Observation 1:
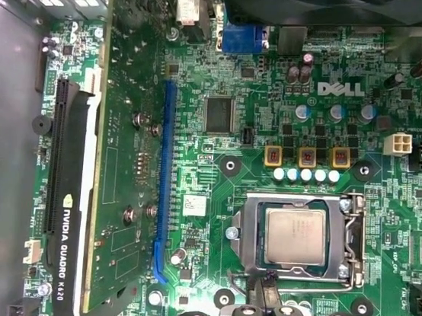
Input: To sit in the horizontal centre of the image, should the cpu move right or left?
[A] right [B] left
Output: [B] left
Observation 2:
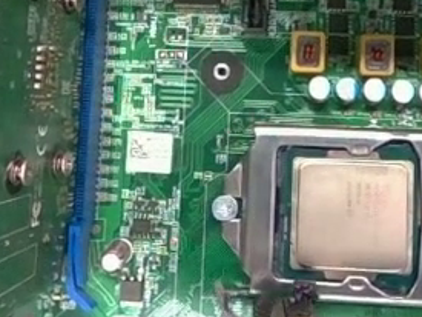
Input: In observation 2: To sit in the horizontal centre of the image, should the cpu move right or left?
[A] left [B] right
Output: [A] left
